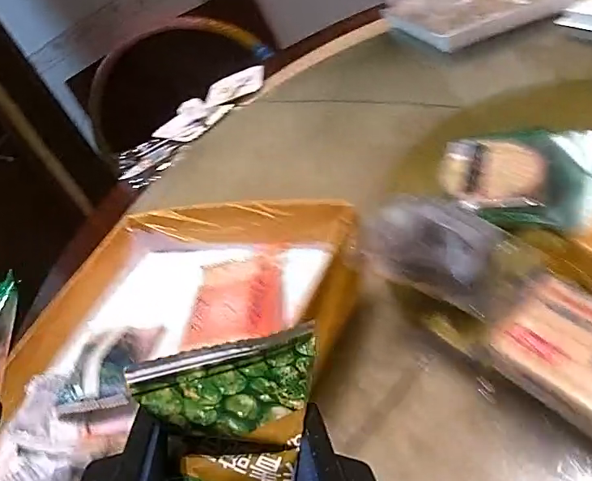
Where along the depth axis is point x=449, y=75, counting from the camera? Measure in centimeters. around 52.8 centimeters
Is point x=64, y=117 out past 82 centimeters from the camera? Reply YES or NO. YES
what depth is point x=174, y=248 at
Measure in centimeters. around 41.9 centimeters
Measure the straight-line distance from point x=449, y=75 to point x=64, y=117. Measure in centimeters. around 148.0 centimeters
